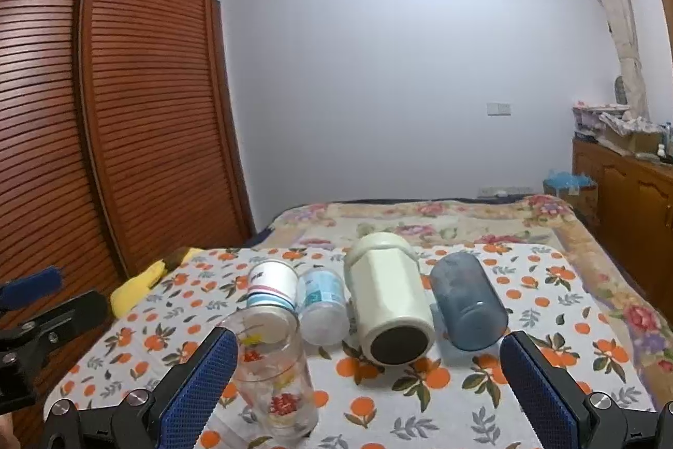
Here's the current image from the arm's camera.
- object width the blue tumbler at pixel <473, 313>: 5.9 cm.
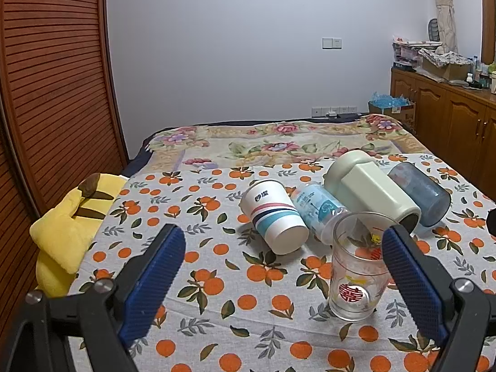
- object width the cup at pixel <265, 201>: 5.6 cm.
